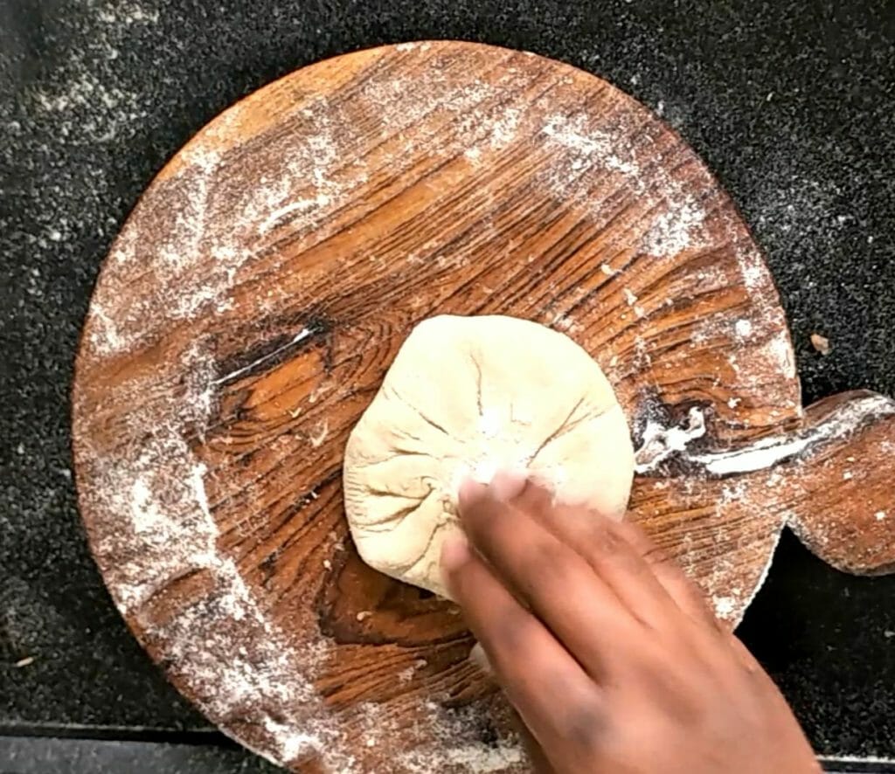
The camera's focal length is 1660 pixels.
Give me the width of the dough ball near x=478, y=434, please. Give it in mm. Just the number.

100

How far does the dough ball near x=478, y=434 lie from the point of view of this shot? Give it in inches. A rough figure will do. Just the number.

23

